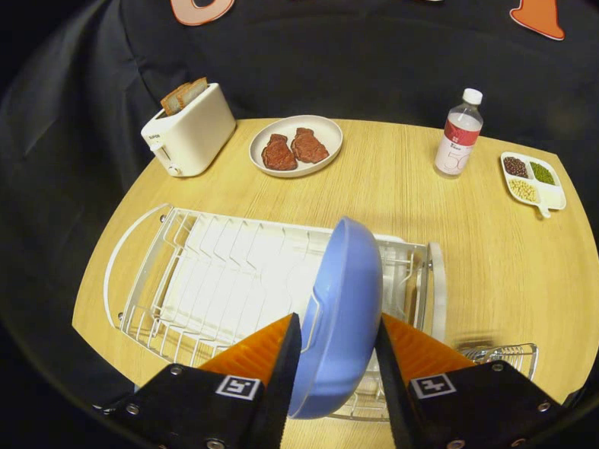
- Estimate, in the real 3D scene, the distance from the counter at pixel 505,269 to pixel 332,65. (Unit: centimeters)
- Around 57.4 centimeters.
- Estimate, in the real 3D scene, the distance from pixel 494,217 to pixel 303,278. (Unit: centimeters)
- Around 32.4 centimeters.
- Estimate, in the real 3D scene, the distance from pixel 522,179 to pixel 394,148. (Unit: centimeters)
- Around 26.8 centimeters.
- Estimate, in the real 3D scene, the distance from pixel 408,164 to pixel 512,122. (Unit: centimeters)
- Around 33.6 centimeters.
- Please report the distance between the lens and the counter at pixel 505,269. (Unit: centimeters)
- Roughly 27.2 centimeters from the viewpoint.
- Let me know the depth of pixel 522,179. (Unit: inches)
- Roughly 12.5 inches from the viewpoint.
